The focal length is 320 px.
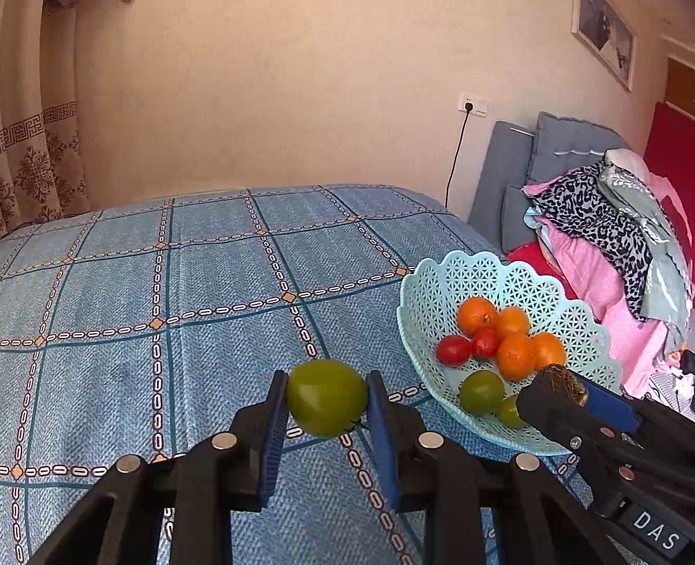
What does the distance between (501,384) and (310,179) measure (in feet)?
3.602

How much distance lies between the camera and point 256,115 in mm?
949

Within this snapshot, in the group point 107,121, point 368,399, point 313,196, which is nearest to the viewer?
point 368,399

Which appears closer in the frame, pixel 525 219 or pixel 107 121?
pixel 107 121

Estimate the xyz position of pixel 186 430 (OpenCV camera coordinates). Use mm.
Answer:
(-108, 99, 180)

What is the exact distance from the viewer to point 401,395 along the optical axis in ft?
0.763

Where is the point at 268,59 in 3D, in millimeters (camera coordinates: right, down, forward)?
(-242, -733, 844)

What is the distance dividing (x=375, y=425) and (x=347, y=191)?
0.472 m

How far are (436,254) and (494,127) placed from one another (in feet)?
4.329

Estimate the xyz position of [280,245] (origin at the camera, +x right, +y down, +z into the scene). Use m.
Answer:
(-0.078, -0.043, 0.366)

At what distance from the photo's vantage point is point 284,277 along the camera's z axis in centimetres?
31.8

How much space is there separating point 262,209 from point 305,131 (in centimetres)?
75.1

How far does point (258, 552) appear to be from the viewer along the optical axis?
0.419 ft

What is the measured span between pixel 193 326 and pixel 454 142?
4.564ft

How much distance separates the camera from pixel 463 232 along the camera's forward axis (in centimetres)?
46.2

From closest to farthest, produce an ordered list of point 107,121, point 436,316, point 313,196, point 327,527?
point 327,527, point 436,316, point 313,196, point 107,121

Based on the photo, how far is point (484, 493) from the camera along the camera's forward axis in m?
0.063

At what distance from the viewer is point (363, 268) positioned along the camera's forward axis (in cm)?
34.7

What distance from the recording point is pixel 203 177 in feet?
3.285

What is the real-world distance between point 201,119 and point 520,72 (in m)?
1.461

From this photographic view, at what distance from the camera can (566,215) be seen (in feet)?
3.847

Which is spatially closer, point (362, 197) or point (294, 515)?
point (294, 515)

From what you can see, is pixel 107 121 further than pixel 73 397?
Yes
